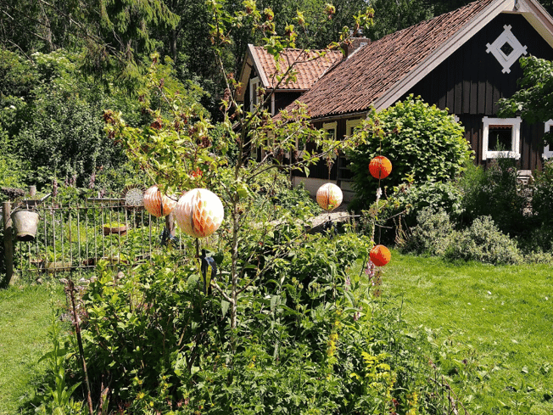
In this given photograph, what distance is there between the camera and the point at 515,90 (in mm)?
13778

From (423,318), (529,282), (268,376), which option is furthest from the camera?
(529,282)

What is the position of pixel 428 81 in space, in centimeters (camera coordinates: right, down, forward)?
(422, -350, 1334)

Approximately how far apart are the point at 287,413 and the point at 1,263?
5946 mm

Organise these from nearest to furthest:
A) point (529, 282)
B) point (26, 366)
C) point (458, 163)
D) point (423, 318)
1. point (26, 366)
2. point (423, 318)
3. point (529, 282)
4. point (458, 163)

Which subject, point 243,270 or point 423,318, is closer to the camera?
point 243,270

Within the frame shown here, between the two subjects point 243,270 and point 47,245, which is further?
point 47,245

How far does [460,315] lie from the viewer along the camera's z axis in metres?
5.94

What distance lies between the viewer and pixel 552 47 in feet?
46.0

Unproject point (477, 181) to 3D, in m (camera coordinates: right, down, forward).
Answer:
(3.99, -0.52, 9.57)

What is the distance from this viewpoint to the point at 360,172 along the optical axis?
1057 centimetres

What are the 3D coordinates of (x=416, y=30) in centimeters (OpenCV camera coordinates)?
(471, -596, 1625)

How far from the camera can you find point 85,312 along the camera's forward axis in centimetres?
400

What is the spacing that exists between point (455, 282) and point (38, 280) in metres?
6.20

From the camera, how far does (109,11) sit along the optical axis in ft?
41.3

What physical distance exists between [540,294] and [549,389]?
106 inches

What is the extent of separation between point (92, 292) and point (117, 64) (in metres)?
10.5

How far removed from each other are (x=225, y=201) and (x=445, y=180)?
765cm

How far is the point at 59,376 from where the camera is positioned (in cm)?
284

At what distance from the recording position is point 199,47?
3979cm

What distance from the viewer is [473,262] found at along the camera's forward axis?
804 centimetres

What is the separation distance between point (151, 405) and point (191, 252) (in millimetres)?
1541

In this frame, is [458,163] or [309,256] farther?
[458,163]
